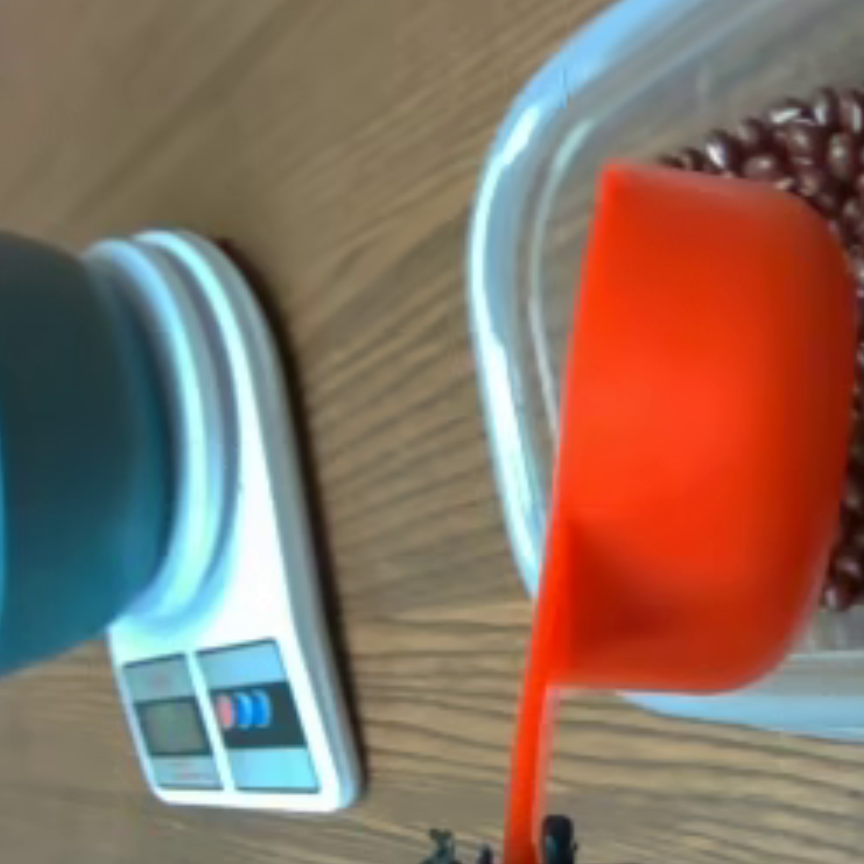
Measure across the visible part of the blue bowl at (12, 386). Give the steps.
Real size ≈ 14.0 cm
Edge pixels: (15, 236), (15, 669)
Apparent size = 669 - 236 = 433 px
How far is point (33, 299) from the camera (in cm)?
35.2
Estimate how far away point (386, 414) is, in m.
0.364
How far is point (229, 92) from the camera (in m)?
0.421
